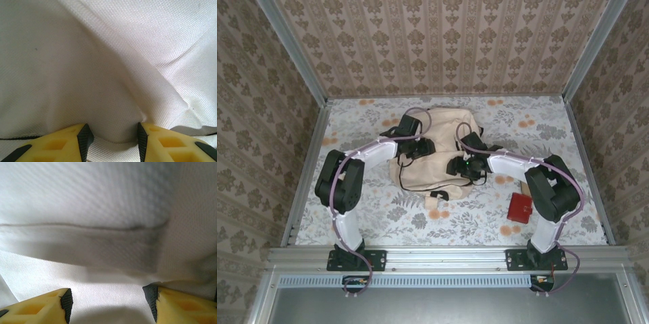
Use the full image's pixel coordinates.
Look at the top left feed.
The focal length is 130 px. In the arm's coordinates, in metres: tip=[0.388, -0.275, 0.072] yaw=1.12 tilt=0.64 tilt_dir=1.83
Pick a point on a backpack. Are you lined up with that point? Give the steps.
Backpack: at (101, 67)
Where the gripper would land if lowered straight down: (112, 129)
Error right in the picture ≈ -0.007 m
Error up in the picture ≈ 0.044 m
Picture right, in the arm's axes = (cos(yaw), sin(yaw)) = (cos(1.12), sin(1.12)) = (0.436, 0.900)
Picture up, in the arm's axes = (-sin(yaw), cos(yaw)) = (-0.900, 0.436)
Move = error right × picture right + error up × picture up = -0.007 × (0.436, 0.900) + 0.044 × (-0.900, 0.436) = (-0.043, 0.013) m
New position = tip + move = (0.388, -0.275) + (-0.043, 0.013) = (0.345, -0.262) m
Length of the move = √((-0.043)² + 0.013²) = 0.045 m
Lined up (within 0.02 m)? 0.045 ≥ 0.02, so no
